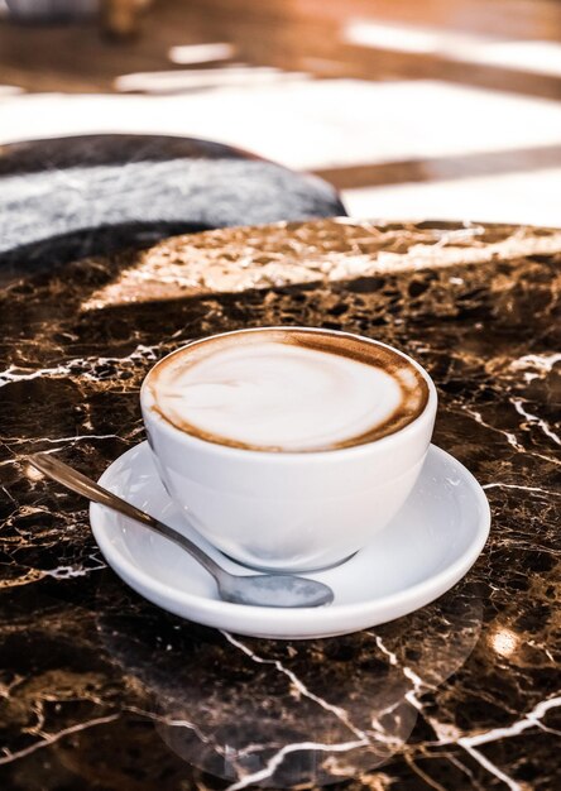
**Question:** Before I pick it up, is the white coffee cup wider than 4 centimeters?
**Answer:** yes

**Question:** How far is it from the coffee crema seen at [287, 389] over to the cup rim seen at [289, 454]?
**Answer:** approx. 5.3 centimeters

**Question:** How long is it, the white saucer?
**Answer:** approx. 13.8 centimeters

